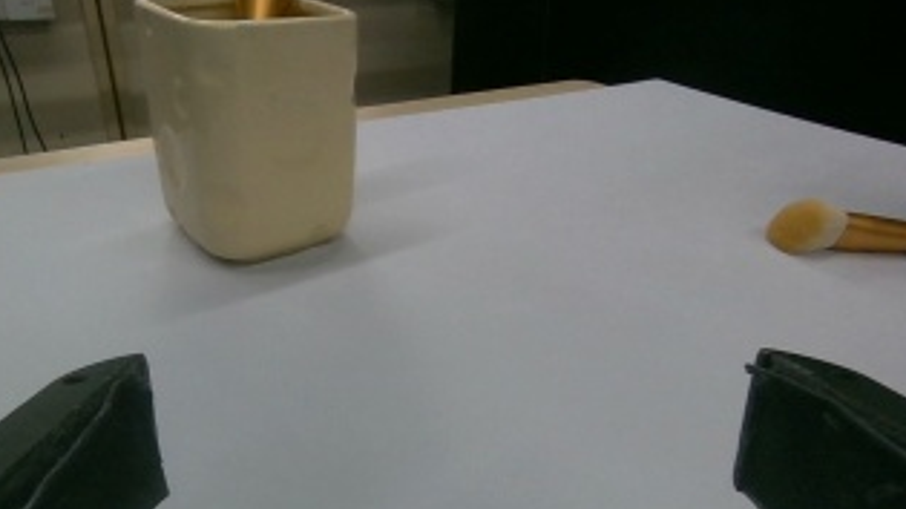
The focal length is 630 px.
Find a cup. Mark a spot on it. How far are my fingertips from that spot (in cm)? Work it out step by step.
Where the fingertips would meet: at (439, 377), depth ≈ 11.4 cm
Cup: at (248, 79), depth ≈ 25.3 cm
Forward = object depth - fingertip depth = 25.3 - 11.4 = 13.9 cm
Right of the fingertips ≈ -6.5 cm
Down from the fingertips ≈ -11.2 cm
Total distance = √(forward² + right² + down²) = √(13.9² + (-6.5)² + (-11.2)²) = 19.0 cm
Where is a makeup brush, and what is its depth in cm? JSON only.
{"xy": [809, 228], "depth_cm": 34.2}
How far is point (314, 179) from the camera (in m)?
0.298
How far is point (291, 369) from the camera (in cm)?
24.3
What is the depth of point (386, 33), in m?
1.743
